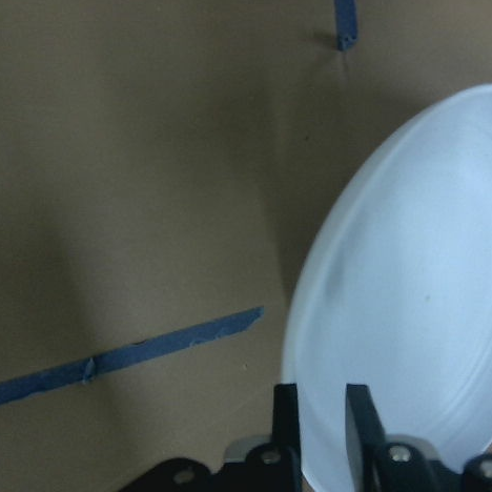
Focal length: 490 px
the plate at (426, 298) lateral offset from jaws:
58 millimeters right.
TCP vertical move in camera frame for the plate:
Up.
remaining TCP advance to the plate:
87 millimeters.
